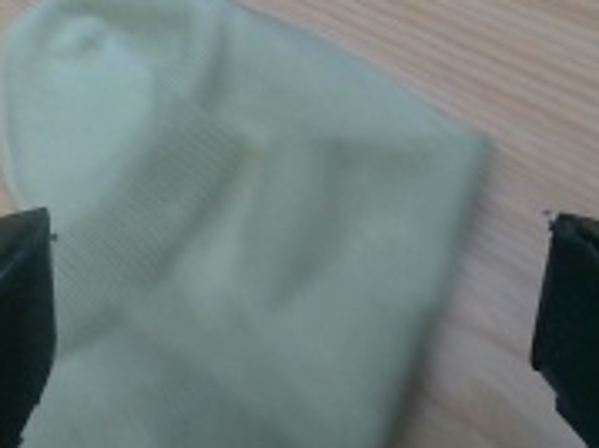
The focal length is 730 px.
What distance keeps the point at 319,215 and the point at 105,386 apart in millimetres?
51

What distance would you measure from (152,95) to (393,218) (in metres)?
0.058

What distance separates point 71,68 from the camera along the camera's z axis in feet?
0.523

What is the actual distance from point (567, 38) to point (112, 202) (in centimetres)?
10.1

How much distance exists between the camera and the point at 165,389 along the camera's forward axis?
0.418 feet

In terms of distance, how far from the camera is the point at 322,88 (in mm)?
155

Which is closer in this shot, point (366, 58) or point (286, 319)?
point (286, 319)

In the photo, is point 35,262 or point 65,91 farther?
point 65,91

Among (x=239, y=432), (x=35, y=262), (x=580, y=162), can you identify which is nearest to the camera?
(x=35, y=262)

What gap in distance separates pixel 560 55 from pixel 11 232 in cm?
11.9

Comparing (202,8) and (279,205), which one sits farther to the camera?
(202,8)

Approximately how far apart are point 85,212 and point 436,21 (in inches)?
3.38

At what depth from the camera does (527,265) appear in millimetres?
137

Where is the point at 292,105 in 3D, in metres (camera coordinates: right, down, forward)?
(-0.002, -0.025, 0.153)

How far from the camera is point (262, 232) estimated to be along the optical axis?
0.462 feet

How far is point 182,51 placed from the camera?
16.0cm

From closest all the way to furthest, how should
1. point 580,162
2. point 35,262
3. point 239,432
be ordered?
point 35,262 < point 239,432 < point 580,162

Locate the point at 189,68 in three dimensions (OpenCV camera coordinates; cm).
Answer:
(-2.5, -3.4, 15.8)

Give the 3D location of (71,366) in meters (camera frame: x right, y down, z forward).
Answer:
(-0.042, 0.026, 0.130)

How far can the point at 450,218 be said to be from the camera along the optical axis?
14.1cm

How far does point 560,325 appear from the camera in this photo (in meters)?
0.097

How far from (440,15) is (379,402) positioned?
0.284ft

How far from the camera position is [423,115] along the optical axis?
0.496ft
